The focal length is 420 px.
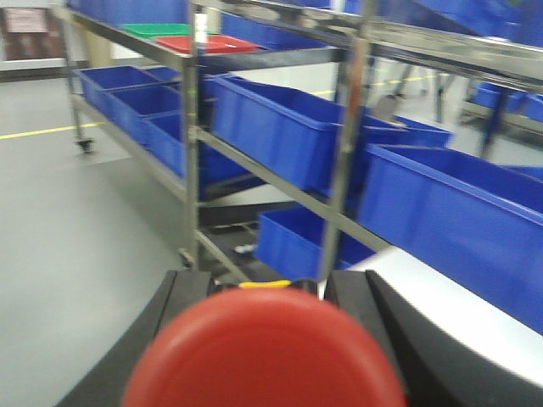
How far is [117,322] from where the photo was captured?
1.526 meters

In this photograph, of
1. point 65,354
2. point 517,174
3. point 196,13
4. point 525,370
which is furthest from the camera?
point 65,354

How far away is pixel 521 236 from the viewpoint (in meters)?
0.674

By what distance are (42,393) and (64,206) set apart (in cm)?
114.6

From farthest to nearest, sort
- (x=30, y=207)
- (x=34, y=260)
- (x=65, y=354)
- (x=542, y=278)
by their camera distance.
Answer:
(x=30, y=207), (x=34, y=260), (x=65, y=354), (x=542, y=278)

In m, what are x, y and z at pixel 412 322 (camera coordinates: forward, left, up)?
(0.091, -0.030, -0.028)

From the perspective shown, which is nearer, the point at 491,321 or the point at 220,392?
the point at 220,392

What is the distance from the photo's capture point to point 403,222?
2.708 feet

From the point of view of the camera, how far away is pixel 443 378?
0.070 meters

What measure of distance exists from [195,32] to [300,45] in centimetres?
58.0

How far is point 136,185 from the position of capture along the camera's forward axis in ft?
8.123

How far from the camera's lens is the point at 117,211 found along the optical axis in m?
2.196

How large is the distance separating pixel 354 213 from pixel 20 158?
2477 millimetres

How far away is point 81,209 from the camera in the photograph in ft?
7.197

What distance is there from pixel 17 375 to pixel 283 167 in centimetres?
106.2

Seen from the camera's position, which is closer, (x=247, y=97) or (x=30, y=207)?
(x=247, y=97)

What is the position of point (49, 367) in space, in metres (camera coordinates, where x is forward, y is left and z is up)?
(1.345, 0.703, -0.561)

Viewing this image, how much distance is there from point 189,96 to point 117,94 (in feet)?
3.354

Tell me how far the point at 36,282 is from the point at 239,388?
189.1 centimetres

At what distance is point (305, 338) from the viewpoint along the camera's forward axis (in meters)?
0.069

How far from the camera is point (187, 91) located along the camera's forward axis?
1.385 m

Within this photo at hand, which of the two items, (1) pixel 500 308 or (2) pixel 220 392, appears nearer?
(2) pixel 220 392

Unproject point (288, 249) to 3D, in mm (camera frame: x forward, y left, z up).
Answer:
(1379, -56, -194)
